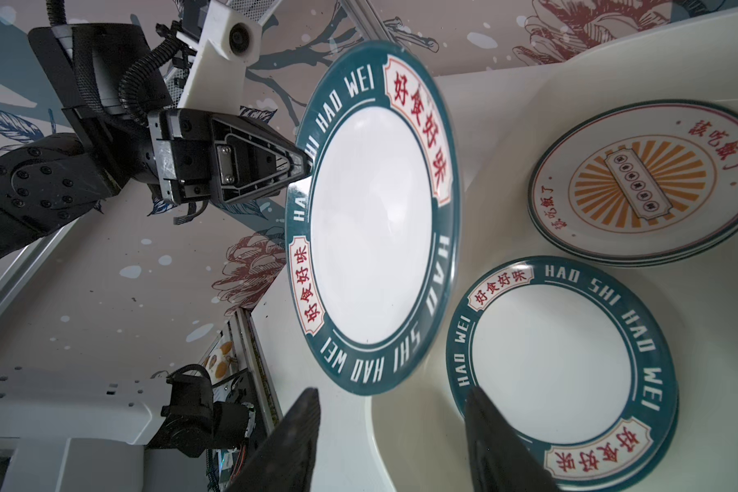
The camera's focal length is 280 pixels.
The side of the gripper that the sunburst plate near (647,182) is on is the right.
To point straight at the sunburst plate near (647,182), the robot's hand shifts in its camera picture up.
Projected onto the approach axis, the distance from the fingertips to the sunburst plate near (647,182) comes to 8.3 in.
